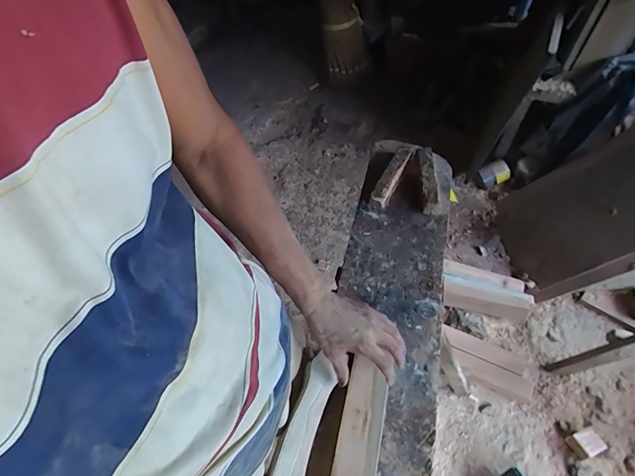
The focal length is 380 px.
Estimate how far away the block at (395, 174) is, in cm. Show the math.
Edges: (406, 147), (375, 206)
True size: about 16.9 cm
Size in pixels = sqrt((406 - 375)^2 + (206 - 147)^2) = 67 px
Depth = focal length * true size / size in pixels = 380 * 16.9 / 67 = 95.9 cm
